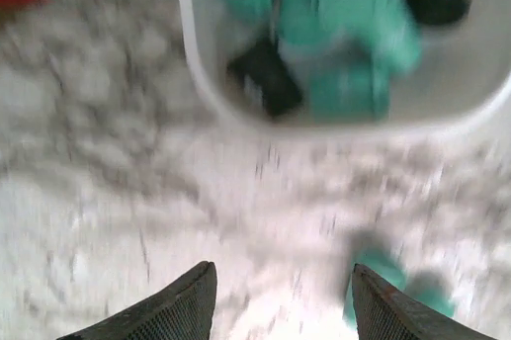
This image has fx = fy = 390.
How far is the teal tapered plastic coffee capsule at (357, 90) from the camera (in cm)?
21.5
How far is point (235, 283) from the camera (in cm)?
25.8
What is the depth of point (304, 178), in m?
0.249
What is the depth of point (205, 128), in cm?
24.1
